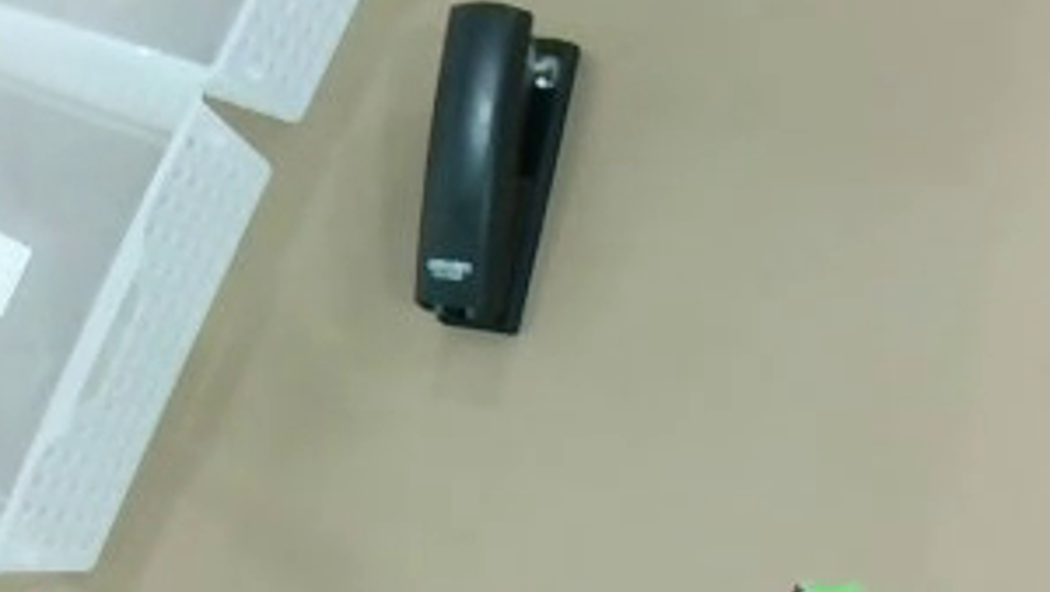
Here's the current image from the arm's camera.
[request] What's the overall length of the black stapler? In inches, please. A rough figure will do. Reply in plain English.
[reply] Based on the photo, the length of the black stapler is estimated at 4 in.
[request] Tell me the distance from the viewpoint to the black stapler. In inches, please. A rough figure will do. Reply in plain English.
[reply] In this image, the depth of the black stapler is roughly 18 in.
